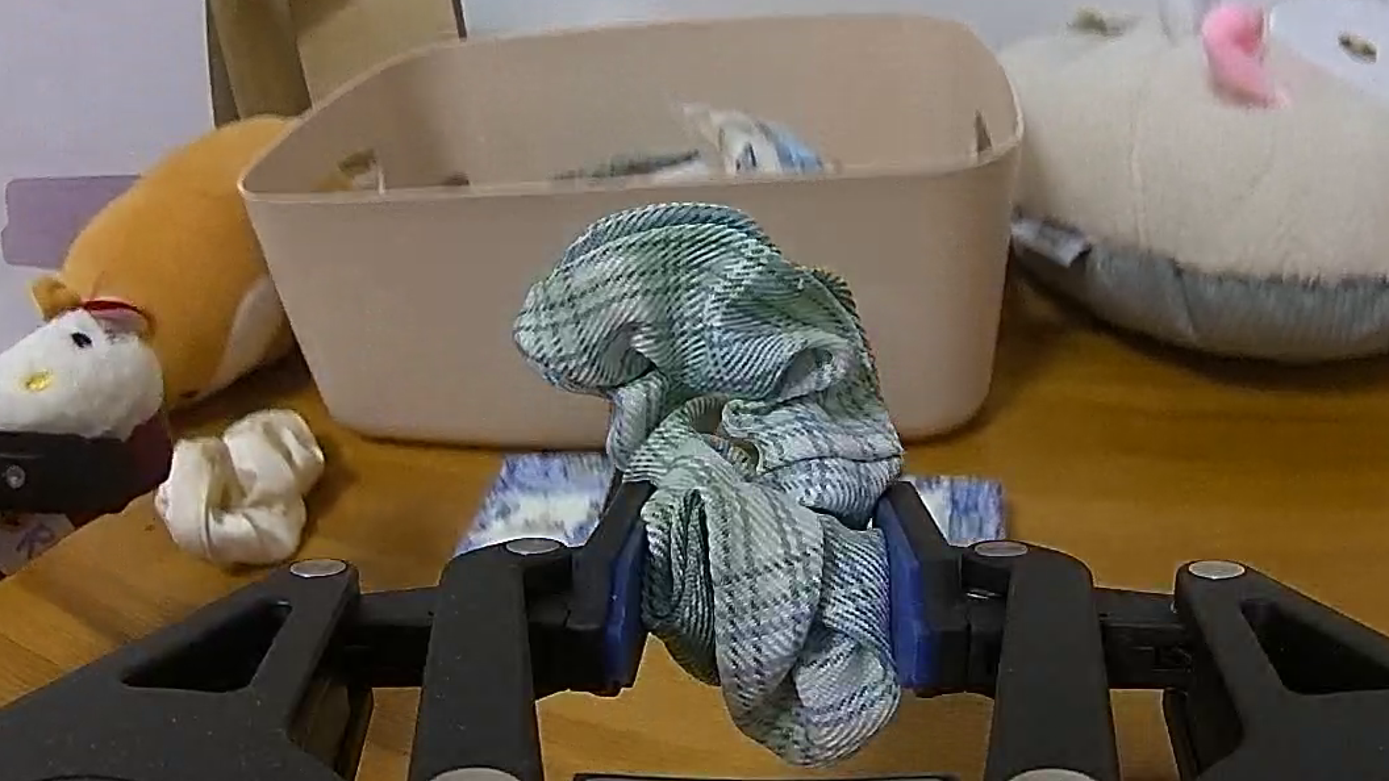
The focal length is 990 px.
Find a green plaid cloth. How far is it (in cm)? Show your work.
Location: (733, 366)
Edges: (634, 209), (873, 733)
Size in pixels = √((873 − 634)² + (733 − 209)²) = 576 px
True size ≈ 7.9 cm
Depth = focal length × true size ÷ size in pixels = 990 × 7.9 ÷ 576 = 13.6 cm
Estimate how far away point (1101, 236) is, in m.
0.375
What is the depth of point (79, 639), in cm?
28.3
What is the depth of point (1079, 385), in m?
0.392
